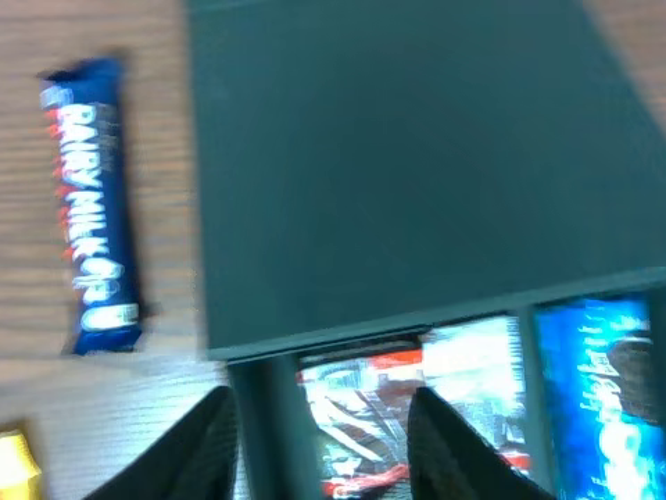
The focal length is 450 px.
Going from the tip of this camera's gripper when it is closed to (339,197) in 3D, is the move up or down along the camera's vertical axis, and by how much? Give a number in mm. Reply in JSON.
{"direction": "up", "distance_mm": 55}

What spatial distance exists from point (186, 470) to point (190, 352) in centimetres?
18.2

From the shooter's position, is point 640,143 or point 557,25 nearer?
point 640,143

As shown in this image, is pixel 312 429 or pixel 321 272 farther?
pixel 312 429

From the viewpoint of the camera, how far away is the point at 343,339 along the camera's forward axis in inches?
6.31

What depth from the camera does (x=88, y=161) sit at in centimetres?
21.5

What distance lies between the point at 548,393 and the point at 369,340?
91 millimetres

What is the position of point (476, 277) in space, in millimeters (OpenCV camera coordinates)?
(52, 10, 166)

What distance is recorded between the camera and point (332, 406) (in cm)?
22.0

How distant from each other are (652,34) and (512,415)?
22.0cm

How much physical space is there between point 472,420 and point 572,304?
77 millimetres

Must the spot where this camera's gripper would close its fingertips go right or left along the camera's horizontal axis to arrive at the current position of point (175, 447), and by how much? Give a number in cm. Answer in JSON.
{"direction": "left", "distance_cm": 2.0}

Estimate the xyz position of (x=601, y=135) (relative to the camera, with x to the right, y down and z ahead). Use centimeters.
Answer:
(11.2, -4.8, 19.0)

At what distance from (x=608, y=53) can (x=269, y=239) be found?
17.8 centimetres

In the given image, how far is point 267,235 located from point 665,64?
240 mm

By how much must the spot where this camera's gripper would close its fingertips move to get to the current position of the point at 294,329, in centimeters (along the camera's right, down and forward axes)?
(-1.0, -0.6, 6.3)

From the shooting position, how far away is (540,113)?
196mm

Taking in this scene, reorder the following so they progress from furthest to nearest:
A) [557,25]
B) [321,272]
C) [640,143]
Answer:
[557,25]
[640,143]
[321,272]

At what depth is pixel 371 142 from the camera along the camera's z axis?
0.631ft

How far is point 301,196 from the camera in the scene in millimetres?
181

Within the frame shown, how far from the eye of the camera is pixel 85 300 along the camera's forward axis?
8.47 inches

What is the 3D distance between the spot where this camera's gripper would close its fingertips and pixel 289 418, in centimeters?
15.6

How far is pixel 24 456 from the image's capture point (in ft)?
0.750

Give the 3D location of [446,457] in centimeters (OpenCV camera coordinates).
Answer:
(1.7, 3.1, 6.8)

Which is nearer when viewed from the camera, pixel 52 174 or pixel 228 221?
pixel 228 221

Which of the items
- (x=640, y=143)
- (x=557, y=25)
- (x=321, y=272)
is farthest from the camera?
(x=557, y=25)

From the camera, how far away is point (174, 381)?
23.6cm
